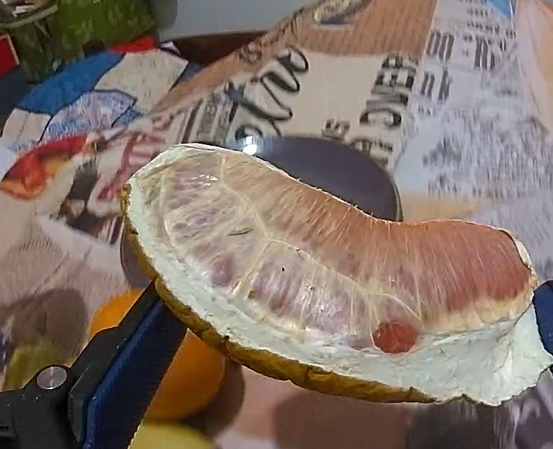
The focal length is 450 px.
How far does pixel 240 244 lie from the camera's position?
10.5 cm

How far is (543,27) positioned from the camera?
0.457 meters

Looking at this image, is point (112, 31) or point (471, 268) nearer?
point (471, 268)

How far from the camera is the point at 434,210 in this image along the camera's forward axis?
289 millimetres

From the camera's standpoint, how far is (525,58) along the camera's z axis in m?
0.440

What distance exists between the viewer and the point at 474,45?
0.465m

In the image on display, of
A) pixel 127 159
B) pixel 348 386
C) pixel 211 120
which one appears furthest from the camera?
pixel 211 120

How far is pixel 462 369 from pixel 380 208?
0.651 feet

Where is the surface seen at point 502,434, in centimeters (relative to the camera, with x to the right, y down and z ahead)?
(9.8, 10.1, 17.2)

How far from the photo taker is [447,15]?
0.498 m

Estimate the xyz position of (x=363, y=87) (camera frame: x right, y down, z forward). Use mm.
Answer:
(88, -141, 441)

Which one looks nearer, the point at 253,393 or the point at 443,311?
the point at 443,311

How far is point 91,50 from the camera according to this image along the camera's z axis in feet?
3.718

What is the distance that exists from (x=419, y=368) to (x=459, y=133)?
32.5 cm

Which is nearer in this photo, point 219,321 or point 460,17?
point 219,321

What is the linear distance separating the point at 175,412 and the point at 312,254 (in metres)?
0.131

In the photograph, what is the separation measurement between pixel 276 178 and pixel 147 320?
1.96 inches

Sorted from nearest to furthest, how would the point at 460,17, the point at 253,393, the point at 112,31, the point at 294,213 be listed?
the point at 294,213 → the point at 253,393 → the point at 460,17 → the point at 112,31

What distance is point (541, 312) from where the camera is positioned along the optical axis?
0.096 m

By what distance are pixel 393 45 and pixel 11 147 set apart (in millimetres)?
852

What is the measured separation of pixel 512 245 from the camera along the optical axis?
0.110 meters

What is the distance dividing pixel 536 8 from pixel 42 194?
64.5 centimetres

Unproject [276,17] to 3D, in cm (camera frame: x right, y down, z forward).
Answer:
(-2.0, -75.2, 152.1)
